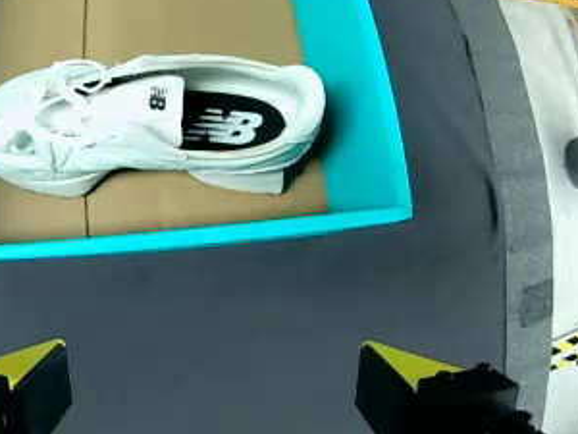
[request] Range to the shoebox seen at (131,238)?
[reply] 197 millimeters
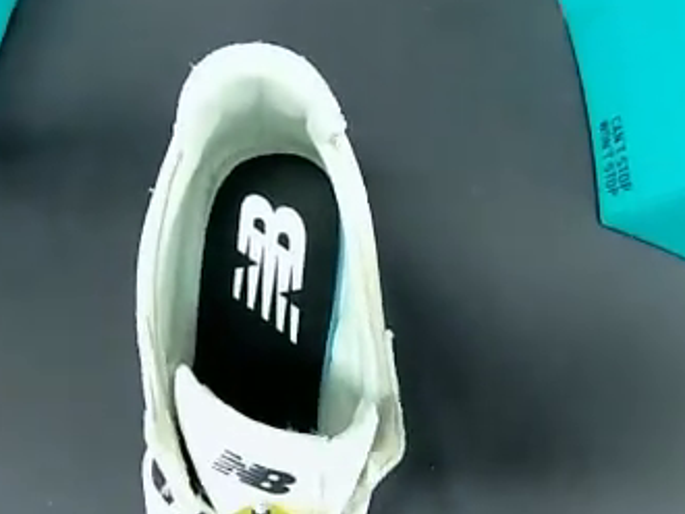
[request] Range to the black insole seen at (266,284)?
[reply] 174 millimeters
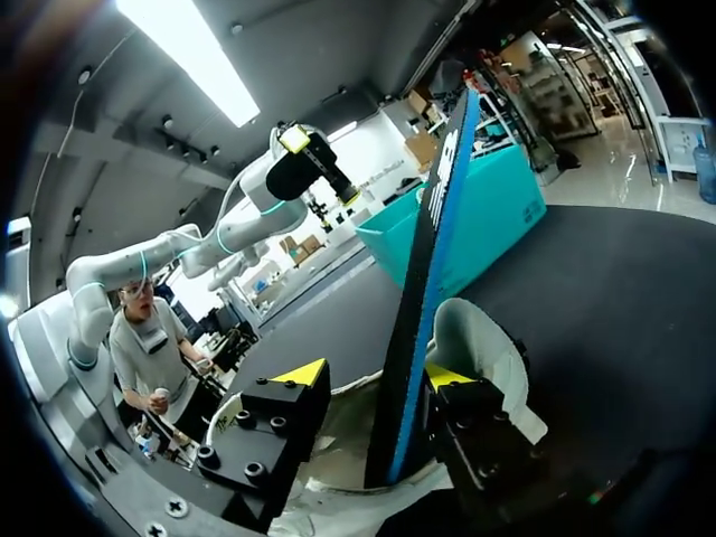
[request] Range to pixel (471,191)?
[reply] 305 millimeters
